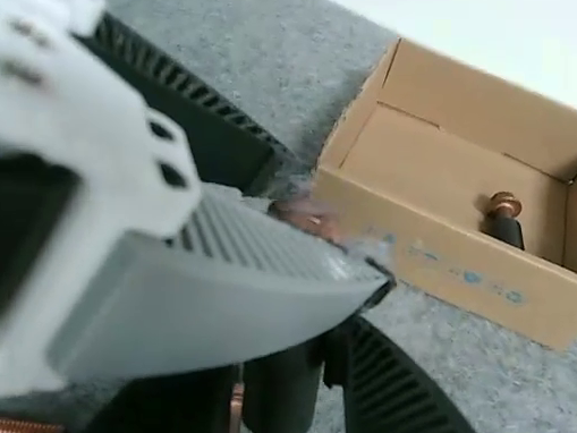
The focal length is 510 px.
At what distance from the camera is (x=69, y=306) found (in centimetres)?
6.4

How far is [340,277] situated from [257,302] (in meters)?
0.02

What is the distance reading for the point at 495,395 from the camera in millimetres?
231

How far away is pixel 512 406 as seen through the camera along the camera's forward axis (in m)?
0.23

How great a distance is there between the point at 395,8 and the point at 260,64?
0.14 m

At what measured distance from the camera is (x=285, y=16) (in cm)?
44.4

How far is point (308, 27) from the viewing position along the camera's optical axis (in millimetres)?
439

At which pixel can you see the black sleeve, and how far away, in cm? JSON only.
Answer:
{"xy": [281, 395], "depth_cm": 11.6}

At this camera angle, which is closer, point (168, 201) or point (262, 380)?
point (168, 201)

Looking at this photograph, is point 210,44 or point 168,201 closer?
point 168,201

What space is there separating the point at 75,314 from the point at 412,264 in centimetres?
21.6

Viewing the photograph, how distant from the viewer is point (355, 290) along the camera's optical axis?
0.308 ft

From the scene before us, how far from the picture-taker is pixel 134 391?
91 millimetres

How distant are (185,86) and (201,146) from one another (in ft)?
0.04

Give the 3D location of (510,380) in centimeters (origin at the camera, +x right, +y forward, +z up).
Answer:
(10.6, 23.8, -7.8)

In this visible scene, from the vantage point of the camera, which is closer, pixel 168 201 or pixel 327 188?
pixel 168 201

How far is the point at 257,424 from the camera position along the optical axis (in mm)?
120

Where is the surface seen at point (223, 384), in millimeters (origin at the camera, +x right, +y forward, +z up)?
(-12, 98, -32)
